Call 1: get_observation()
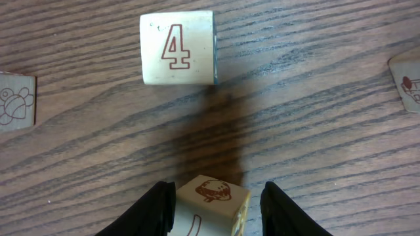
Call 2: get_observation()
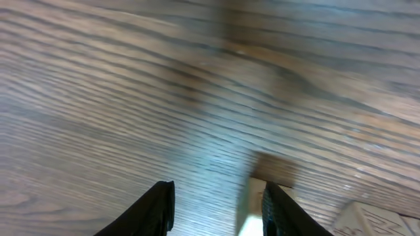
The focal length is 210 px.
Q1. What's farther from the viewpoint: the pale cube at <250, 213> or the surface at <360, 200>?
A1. the surface at <360, 200>

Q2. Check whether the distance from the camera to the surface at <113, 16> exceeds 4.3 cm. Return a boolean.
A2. true

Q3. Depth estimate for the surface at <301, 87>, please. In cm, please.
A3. around 10.7 cm

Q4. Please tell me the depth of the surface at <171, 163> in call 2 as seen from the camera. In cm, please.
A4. around 14.1 cm

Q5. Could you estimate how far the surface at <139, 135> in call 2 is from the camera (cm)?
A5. around 13.5 cm

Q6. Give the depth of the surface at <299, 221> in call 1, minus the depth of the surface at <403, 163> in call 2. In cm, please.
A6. -5.5 cm

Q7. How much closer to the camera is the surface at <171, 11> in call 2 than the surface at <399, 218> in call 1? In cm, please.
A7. 2.0 cm

